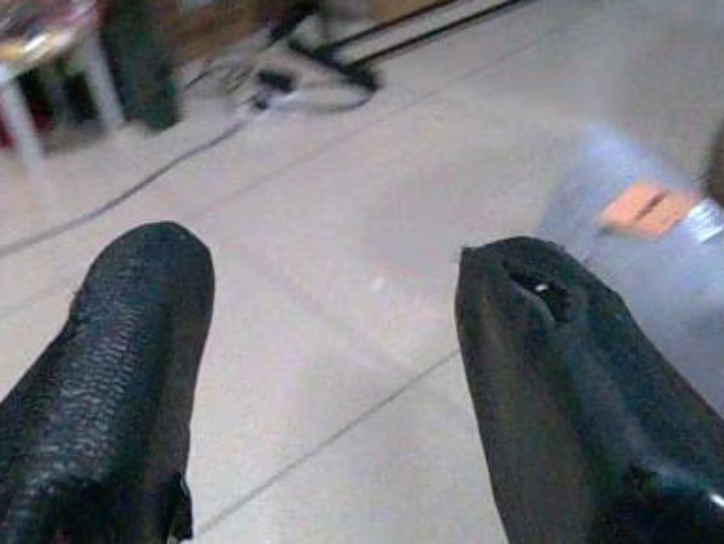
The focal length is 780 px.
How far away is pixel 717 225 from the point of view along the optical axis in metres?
0.524

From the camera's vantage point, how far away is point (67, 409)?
6.1cm

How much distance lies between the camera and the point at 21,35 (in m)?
1.390

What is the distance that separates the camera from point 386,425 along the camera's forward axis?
944 mm

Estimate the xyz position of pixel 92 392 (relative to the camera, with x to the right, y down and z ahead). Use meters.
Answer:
(-0.022, 0.010, 0.062)

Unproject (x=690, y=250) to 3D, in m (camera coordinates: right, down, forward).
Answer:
(0.204, -0.015, 0.509)

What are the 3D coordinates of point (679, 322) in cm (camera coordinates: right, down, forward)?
(18.8, 2.9, 48.9)

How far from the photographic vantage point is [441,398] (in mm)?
966

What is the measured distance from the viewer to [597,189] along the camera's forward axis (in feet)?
1.950

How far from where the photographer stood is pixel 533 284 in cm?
8.3

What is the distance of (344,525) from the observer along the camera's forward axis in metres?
0.852

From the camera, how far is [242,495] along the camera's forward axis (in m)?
0.892
